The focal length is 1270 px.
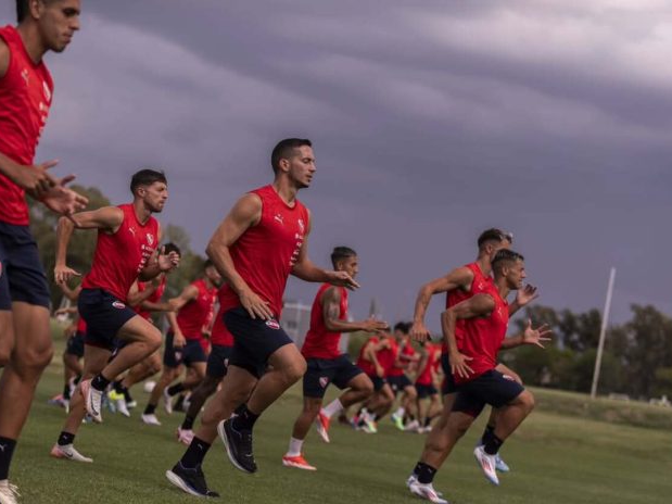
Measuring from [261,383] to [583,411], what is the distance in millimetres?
38384

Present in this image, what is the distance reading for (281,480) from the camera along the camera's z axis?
12.5 meters

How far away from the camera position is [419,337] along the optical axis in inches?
496

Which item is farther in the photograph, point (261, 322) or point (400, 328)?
point (400, 328)

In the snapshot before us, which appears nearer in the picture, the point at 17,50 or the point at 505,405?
the point at 17,50

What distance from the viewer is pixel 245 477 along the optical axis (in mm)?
12105

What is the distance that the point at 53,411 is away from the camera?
19.2 meters

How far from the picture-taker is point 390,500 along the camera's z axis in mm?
11878

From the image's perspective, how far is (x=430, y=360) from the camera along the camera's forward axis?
3051 cm

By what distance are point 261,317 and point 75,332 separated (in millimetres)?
11958

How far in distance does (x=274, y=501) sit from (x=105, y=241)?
12.2 feet

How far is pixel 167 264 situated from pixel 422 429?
18.3 meters

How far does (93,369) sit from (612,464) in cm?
1571

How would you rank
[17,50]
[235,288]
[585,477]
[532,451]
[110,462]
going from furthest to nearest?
[532,451] > [585,477] > [110,462] > [235,288] > [17,50]

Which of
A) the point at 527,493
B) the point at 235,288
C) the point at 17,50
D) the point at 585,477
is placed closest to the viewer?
the point at 17,50

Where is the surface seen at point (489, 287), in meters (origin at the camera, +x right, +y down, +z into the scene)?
(1.58, 0.36, 13.07)

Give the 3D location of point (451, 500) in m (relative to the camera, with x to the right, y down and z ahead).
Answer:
(1.17, 2.53, 12.93)

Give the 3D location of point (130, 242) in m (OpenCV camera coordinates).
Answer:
(-2.06, -0.09, 12.74)

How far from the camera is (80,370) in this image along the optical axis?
2059 centimetres

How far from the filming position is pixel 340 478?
13875 mm

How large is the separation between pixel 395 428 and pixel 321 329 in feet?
46.0

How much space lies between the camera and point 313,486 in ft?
40.7

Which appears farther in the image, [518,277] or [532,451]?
[532,451]
